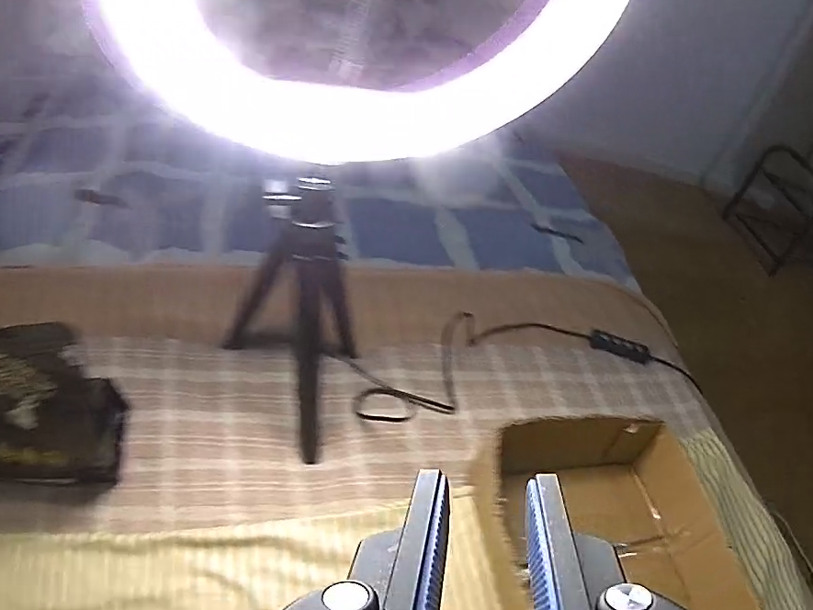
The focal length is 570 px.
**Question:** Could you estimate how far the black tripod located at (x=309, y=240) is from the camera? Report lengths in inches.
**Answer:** 12.9 inches

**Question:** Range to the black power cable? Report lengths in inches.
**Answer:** 18.4 inches

